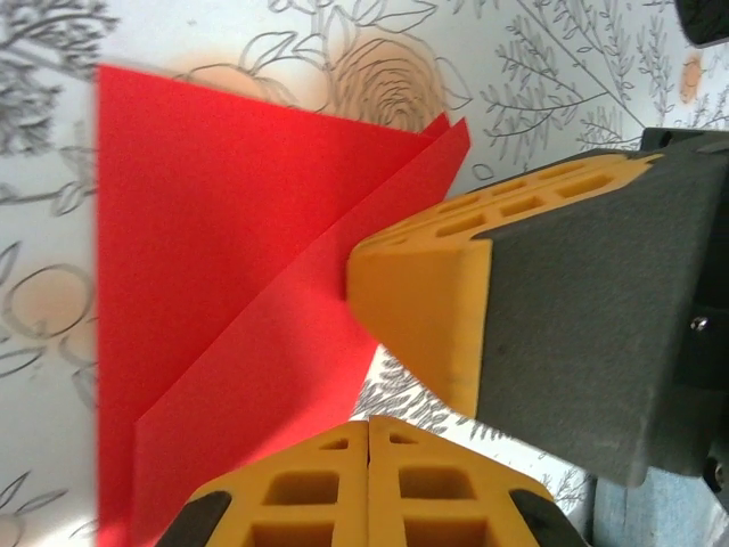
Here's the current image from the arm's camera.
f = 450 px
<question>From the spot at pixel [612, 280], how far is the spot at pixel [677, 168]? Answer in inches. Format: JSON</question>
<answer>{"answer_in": 0.8}</answer>
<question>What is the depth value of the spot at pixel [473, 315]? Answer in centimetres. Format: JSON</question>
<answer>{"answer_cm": 7.8}</answer>
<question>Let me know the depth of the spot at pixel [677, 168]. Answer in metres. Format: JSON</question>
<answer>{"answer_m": 0.071}</answer>
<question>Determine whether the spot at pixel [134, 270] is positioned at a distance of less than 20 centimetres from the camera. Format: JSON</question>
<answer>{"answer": true}</answer>
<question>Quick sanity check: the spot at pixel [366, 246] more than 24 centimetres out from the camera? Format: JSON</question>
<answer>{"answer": false}</answer>
